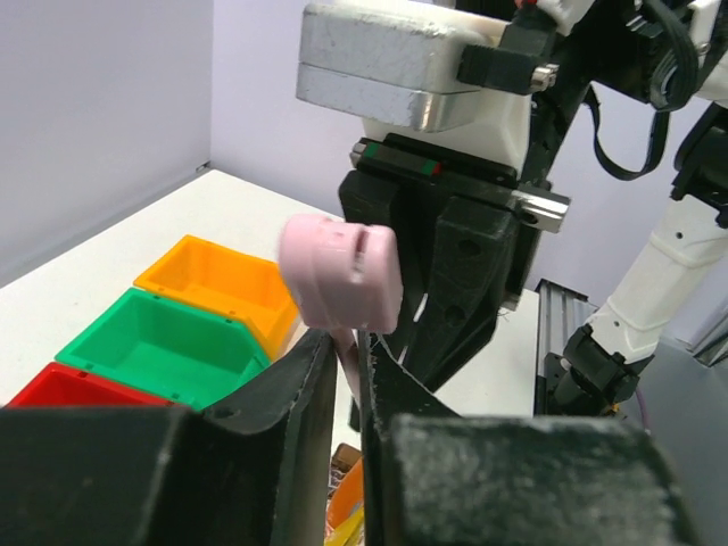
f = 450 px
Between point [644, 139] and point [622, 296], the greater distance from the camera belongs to point [644, 139].
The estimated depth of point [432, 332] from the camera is 178 millimetres.
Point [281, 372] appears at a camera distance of 96 millimetres.
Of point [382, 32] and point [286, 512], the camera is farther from point [382, 32].
